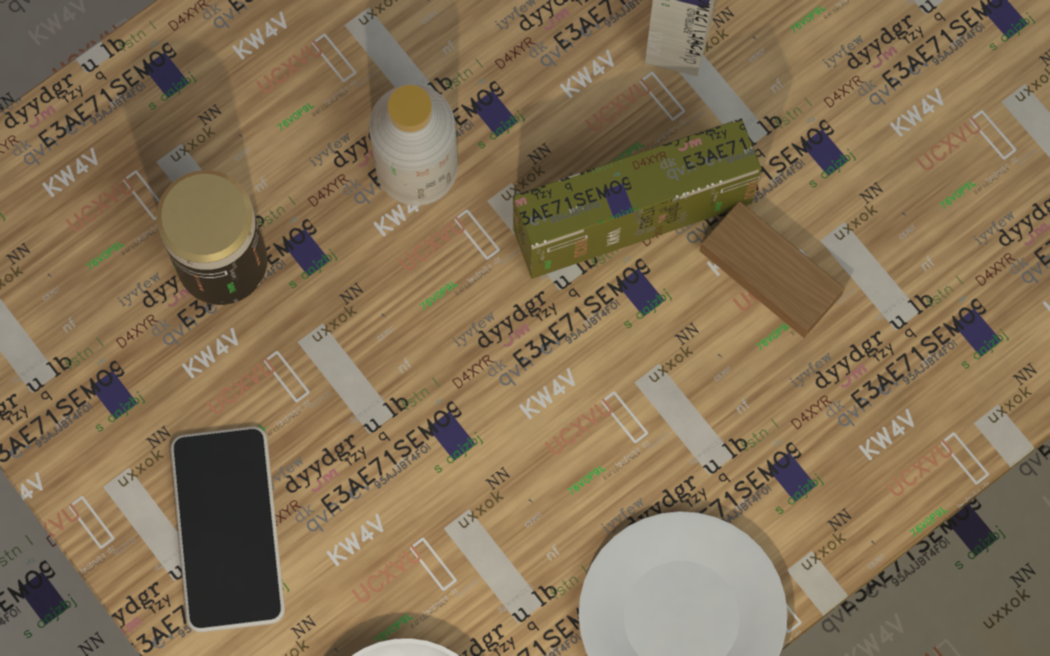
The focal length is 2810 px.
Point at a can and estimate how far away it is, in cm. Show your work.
Position in the image: (212, 237)
Edges: (167, 252), (257, 223)
Size in the image = √((257 - 167)² + (252 - 223)²) = 95 px
Physical size ≈ 6.4 cm
Depth = focal length × physical size / size in the image = 2810 × 6.4 / 95 = 189.3 cm
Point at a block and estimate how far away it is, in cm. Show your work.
Position in the image: (771, 269)
Edges: (718, 225), (825, 313)
Size in the image = √((825 - 718)² + (313 - 225)²) = 139 px
Physical size ≈ 10.0 cm
Depth = focal length × physical size / size in the image = 2810 × 10.0 / 139 = 202.2 cm
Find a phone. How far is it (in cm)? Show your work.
Position in the image: (227, 529)
Edges: (216, 430), (237, 627)
Size in the image = √((237 - 216)² + (627 - 430)²) = 198 px
Physical size ≈ 14.1 cm
Depth = focal length × physical size / size in the image = 2810 × 14.1 / 198 = 200.1 cm
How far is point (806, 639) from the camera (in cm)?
282.2
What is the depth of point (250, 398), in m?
2.013
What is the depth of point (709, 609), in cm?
197.1
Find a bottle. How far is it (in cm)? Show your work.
Position in the image: (414, 144)
Edges: (373, 151), (455, 138)
Size in the image = √((455 - 373)² + (151 - 138)²) = 83 px
Physical size ≈ 5.8 cm
Depth = focal length × physical size / size in the image = 2810 × 5.8 / 83 = 196.4 cm
